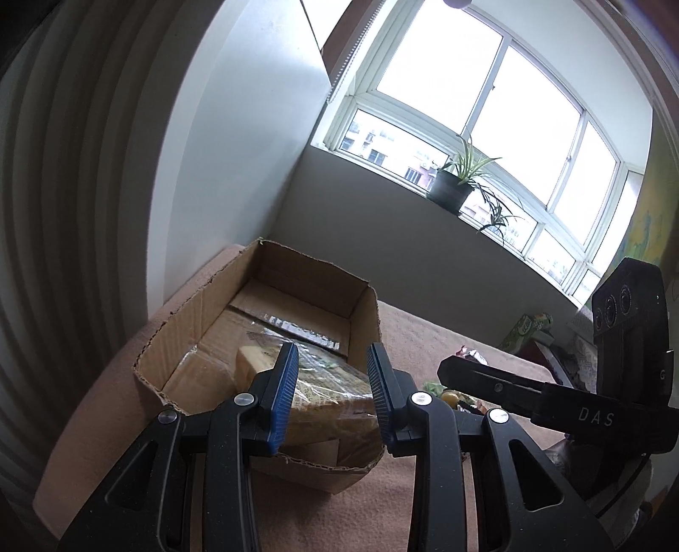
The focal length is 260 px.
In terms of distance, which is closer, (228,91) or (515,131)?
(228,91)

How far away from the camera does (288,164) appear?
2.109 feet

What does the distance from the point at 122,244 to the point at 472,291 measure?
1048 millimetres

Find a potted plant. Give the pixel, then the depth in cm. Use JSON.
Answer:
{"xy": [452, 187], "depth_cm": 76.4}

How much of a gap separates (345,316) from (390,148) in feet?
4.557

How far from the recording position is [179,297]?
0.271m

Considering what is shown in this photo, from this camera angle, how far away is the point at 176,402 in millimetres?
162

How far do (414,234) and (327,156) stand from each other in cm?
38.2

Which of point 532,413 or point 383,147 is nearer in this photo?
point 532,413

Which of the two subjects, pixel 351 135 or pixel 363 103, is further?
pixel 351 135

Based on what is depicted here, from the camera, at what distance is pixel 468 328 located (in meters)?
1.003

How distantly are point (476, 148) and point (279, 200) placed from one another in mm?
1368

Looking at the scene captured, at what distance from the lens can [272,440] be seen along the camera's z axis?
0.223 feet

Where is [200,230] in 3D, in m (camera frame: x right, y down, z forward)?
(-0.173, -0.066, 0.300)

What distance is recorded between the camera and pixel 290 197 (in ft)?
2.633

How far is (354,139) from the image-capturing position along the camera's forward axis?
140.0 cm

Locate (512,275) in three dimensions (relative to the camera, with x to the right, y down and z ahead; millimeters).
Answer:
(720, -26, 885)

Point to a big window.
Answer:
[488,111]

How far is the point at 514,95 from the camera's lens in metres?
1.088
